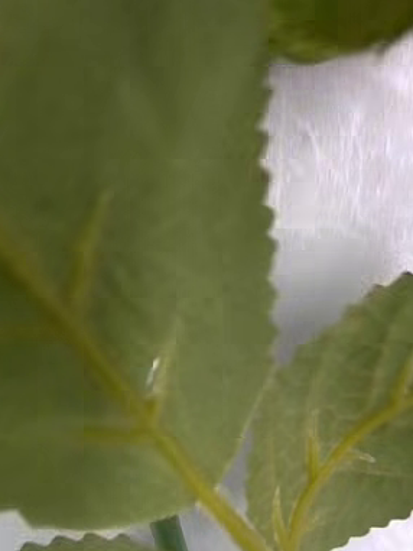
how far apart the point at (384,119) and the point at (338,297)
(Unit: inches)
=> 1.0 in.
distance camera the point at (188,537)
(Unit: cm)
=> 8.4 cm.
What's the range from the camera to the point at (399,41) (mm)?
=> 84 mm.
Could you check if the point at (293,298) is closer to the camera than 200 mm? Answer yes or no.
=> Yes.
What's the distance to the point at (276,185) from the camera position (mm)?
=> 85 mm.
